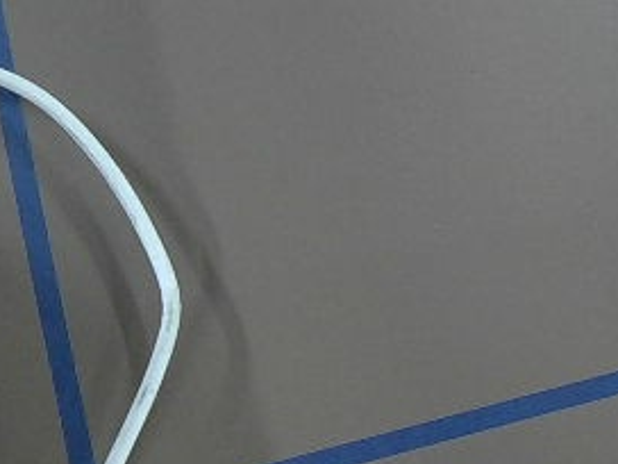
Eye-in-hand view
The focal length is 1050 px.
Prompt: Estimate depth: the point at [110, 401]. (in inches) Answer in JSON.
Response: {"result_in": 18.0}

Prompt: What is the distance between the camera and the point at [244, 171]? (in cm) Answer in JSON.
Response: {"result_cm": 48.4}

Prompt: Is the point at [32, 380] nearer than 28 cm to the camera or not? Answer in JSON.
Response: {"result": false}

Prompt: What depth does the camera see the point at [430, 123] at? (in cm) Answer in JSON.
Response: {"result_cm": 48.8}

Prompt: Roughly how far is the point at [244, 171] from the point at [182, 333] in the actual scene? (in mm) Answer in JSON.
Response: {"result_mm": 77}

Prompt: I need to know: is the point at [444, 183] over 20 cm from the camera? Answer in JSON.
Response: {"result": true}

